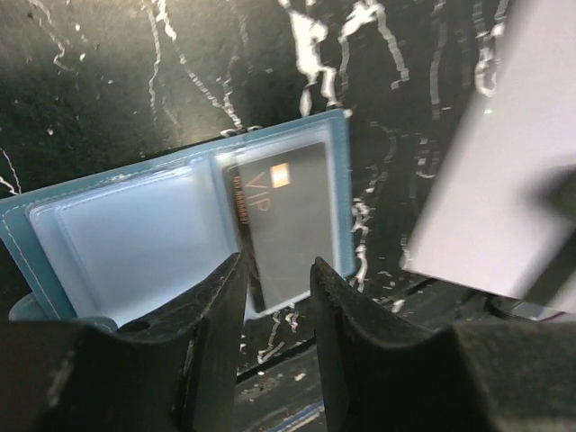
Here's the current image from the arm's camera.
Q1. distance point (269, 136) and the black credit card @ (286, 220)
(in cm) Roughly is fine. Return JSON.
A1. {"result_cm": 4}

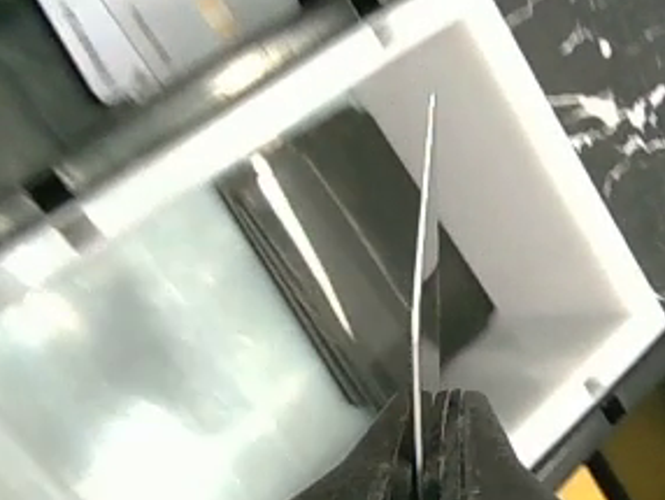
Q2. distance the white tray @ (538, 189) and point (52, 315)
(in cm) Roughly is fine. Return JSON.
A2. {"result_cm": 14}

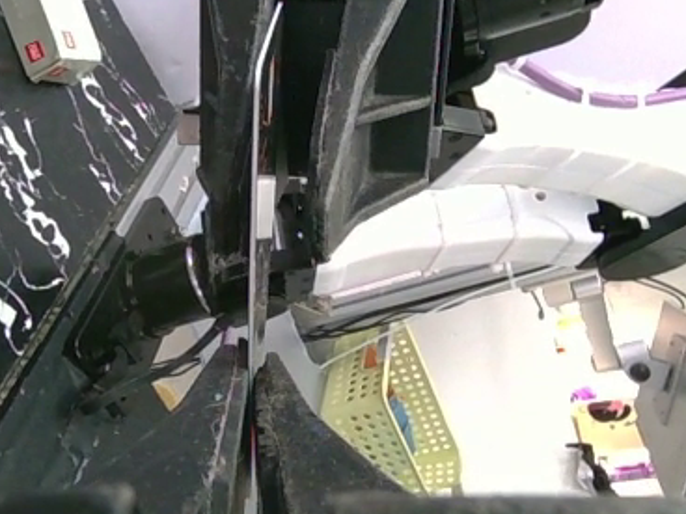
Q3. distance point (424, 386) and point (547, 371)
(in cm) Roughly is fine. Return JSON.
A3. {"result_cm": 194}

